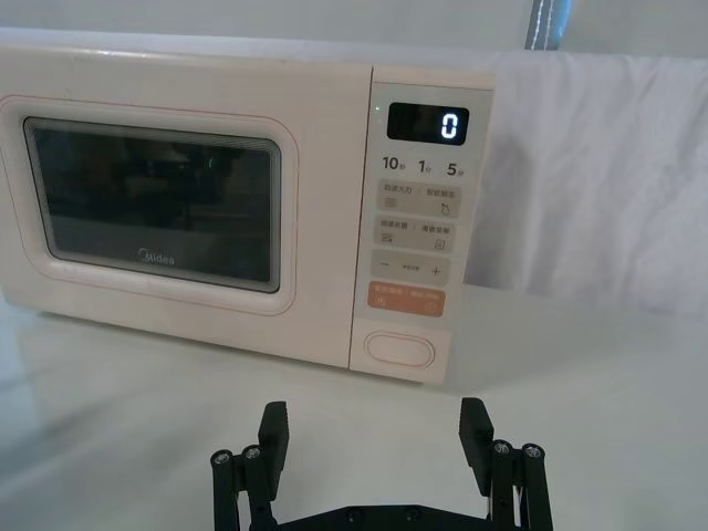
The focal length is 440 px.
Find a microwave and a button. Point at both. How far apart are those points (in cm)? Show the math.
Microwave: pixel (249, 194), depth ≈ 34.3 cm
Button: pixel (399, 349), depth ≈ 35.8 cm
Gap in the image plane ≈ 17.3 cm
Depth gap = 35.8 − 34.3 = 1.5 cm
Straight-line distance = √(gap in the image plane² + depth gap²) = √(17.3² + 1.5²) = 17.4 cm
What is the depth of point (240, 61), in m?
0.303
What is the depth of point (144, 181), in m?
0.357
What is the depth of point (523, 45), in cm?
68.0
